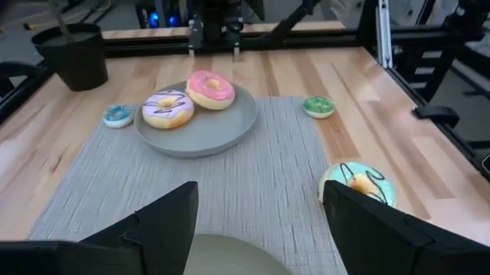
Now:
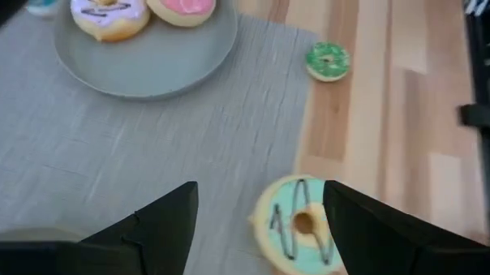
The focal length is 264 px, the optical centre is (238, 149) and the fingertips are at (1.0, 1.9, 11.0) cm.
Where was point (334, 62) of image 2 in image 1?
[323, 104]
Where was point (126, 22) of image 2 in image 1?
[184, 112]
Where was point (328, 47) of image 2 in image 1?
[315, 98]
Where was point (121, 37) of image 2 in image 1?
[180, 123]
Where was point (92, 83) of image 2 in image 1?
[170, 148]
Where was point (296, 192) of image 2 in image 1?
[343, 170]
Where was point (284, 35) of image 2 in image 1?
[283, 101]
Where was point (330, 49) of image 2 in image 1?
[317, 99]
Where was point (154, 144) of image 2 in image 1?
[229, 178]
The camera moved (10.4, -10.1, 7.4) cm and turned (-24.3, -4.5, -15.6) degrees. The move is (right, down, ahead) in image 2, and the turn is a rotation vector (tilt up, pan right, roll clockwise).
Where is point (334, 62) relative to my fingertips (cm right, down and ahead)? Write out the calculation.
In image 1: (323, 104)
Lens distortion: small
With the camera's turn undone = (323, 104) rotated by (24.3, 4.5, 15.6) degrees = (391, 4)
Shift in y = 4 - 62 = -58 px
Pixels from centre = 4 - 149 = -145 px
Depth = (focal length * move down - pixels from centre * move ahead) / shift = (264 * (-10.1) - (-145) * 7.4) / (-58) = (-2666.4 - (-1073)) / (-58) = -1593.4 / (-58) = 27.5 cm
Right of the camera = (x - centre x) * depth / focal length = (334 - 238) * 27.5 / 264 = 10.0 cm
Down from the camera = (y - centre y) * depth / focal length = (62 - 149) * 27.5 / 264 = -9.1 cm
Offset = (right, down, depth) - fingertips = (10.0, -9.1, 27.5) - (1.0, 1.9, 11.0) = (9.0, -11.0, 16.5) cm
Is that point where the fingertips would close? no
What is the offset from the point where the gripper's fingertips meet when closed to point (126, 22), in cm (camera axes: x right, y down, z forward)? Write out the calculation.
In image 1: (184, 112)
Lens distortion: small
With the camera's turn undone = (184, 112) rotated by (24.3, 4.5, 15.6) degrees = (229, -29)
Shift in x = 229 - 126 = 103 px
Pixels from centre = 229 - 238 = -9 px
Depth = (focal length * move right - pixels from centre * move ahead) / shift = (264 * 10.4 - (-9) * 7.4) / 103 = (2745.6 - (-66.6)) / 103 = 2812.2 / 103 = 27.3 cm
Right of the camera = (x - centre x) * depth / focal length = (126 - 238) * 27.3 / 264 = -11.6 cm
Down from the camera = (y - centre y) * depth / focal length = (22 - 149) * 27.3 / 264 = -13.1 cm
Offset = (right, down, depth) - fingertips = (-11.6, -13.1, 27.3) - (1.0, 1.9, 11.0) = (-12.6, -15.0, 16.3) cm
Is that point where the fingertips would close? no
